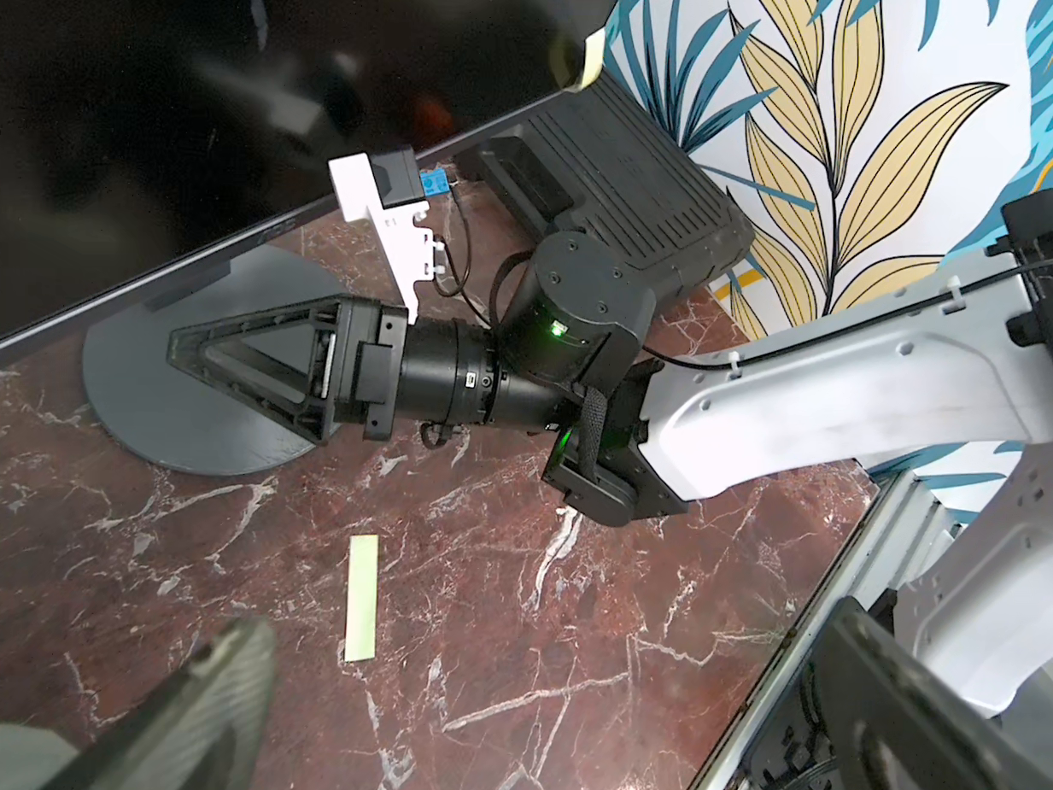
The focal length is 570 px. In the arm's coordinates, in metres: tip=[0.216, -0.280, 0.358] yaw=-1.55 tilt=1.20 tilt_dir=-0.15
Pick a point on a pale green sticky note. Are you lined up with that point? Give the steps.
Pale green sticky note: pixel (362, 545)
Spot straight below the gripper: (311, 768)
Offset right in the image ≈ 0.005 m
Offset up in the image ≈ 0.123 m
Image right, in the arm's axes = (cos(yaw), sin(yaw)) = (cos(-1.55), sin(-1.55)) = (0.021, -1.000)
Image up, in the arm's axes = (-sin(yaw), cos(yaw)) = (1.000, 0.021)
Move = offset right × image right + offset up × image up = 0.005 × (0.021, -1.000) + 0.123 × (1.000, 0.021) = (0.123, -0.002) m
Goal = tip + move = (0.216, -0.280) + (0.123, -0.002) = (0.339, -0.282) m
Distance to move = √(0.123² + (-0.002)²) = 0.123 m
Lined up (within 0.02 m)? 0.123 ≥ 0.02, so no
